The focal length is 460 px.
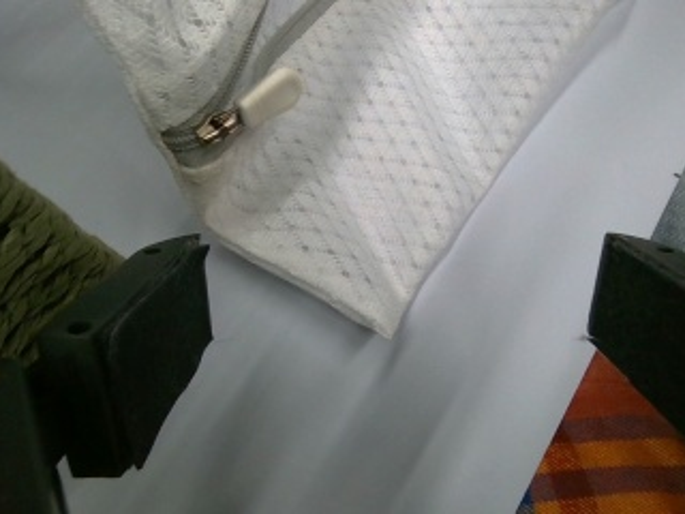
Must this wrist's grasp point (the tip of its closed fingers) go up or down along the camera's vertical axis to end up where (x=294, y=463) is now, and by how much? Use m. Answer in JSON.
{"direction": "down", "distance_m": 0.049}

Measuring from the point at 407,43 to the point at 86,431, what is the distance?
147 millimetres

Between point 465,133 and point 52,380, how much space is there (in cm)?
13.4

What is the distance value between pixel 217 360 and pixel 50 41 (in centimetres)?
11.5

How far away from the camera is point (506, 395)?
13.4cm

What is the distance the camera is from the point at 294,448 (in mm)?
126

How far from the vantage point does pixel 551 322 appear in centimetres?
14.1

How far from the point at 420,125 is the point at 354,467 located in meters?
0.107

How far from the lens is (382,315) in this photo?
0.136 m

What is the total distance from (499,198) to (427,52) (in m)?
0.057

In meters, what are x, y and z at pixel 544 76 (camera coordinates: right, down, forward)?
(0.073, -0.065, 0.162)

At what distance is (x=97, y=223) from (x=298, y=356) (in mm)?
70

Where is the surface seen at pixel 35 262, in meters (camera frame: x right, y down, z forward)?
(-0.057, 0.001, 0.088)

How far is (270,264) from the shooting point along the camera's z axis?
0.439 ft

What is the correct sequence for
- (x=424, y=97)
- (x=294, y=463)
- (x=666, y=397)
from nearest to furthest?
(x=666, y=397)
(x=294, y=463)
(x=424, y=97)

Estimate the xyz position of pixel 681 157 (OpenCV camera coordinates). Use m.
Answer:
(0.122, -0.036, 0.159)

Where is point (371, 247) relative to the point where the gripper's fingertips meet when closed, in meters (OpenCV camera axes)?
(-0.008, -0.009, 0.030)

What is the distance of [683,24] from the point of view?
0.175 metres

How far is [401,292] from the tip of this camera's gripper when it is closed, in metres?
0.027

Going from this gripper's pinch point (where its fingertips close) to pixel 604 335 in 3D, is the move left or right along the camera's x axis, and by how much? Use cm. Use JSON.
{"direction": "right", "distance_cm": 3.5}

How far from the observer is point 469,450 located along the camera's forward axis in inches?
5.09

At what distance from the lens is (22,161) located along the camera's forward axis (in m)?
0.140

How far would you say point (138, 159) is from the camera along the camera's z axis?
143 mm

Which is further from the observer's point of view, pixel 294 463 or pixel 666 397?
pixel 294 463

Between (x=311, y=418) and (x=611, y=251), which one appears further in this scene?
(x=311, y=418)

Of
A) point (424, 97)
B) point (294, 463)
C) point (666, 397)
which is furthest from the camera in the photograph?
point (424, 97)

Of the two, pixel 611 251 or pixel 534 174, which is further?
pixel 534 174
